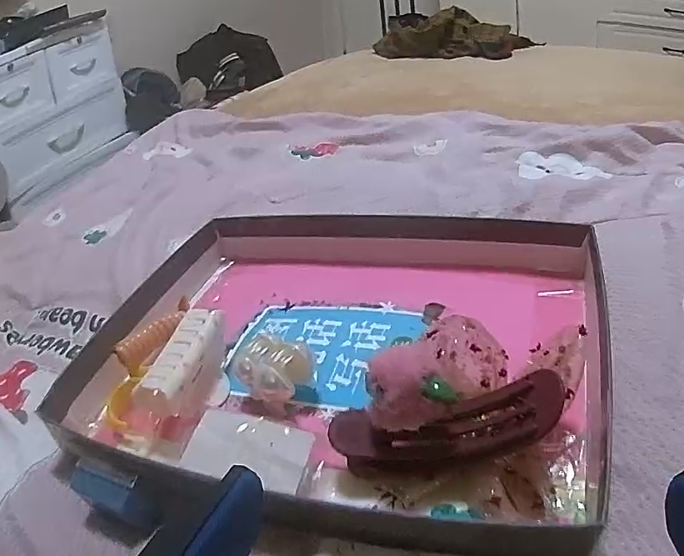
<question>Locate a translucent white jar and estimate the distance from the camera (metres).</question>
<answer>not in this picture</answer>
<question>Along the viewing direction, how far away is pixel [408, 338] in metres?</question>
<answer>0.301</answer>
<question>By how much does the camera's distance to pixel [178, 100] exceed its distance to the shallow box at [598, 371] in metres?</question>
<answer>1.707</answer>
